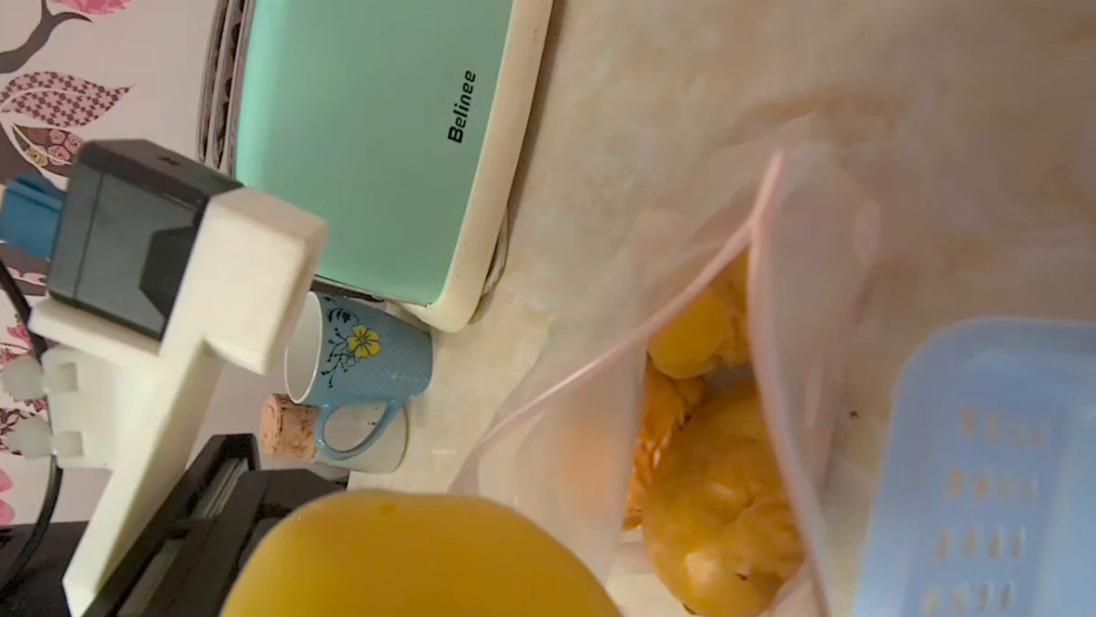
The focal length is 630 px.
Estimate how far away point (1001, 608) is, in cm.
18.2
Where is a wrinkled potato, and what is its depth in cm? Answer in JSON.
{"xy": [722, 537], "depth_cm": 22.2}
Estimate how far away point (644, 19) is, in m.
0.365
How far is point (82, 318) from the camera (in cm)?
12.3
